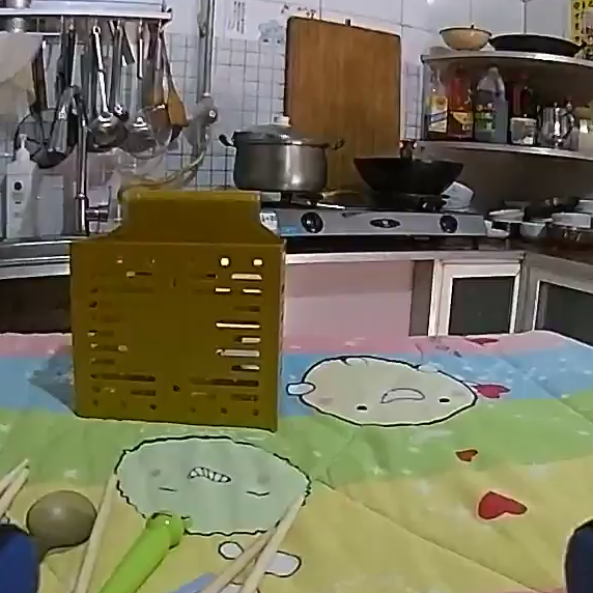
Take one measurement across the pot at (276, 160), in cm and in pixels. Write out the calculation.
True size ~ 23.4 cm
Edges: (234, 154), (327, 154)
Size in the image = 327 - 234 = 93 px
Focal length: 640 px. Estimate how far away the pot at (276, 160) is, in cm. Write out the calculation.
Distance = focal length * true size / size in the image = 640 * 23.4 / 93 = 161.0 cm
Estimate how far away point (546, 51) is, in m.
1.884
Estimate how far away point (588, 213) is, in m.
2.004
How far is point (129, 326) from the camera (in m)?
0.439
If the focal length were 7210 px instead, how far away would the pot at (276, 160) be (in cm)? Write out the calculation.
Distance = focal length * true size / size in the image = 7210 * 23.4 / 93 = 1814.1 cm
